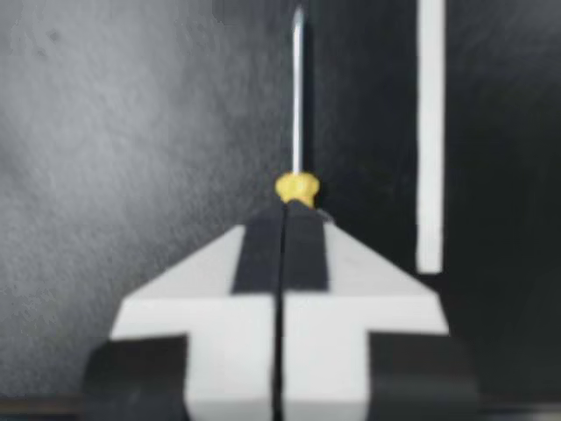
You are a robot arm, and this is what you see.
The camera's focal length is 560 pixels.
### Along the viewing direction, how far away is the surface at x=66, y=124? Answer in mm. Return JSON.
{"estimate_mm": 253}

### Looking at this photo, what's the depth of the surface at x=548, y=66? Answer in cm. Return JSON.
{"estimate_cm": 23.2}

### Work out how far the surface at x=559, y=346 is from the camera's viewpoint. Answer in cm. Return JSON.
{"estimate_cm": 23.7}

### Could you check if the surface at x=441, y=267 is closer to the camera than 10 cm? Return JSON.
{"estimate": false}

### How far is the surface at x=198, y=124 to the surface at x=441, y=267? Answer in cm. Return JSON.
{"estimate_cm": 12.3}

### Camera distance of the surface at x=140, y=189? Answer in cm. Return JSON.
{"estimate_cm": 25.1}

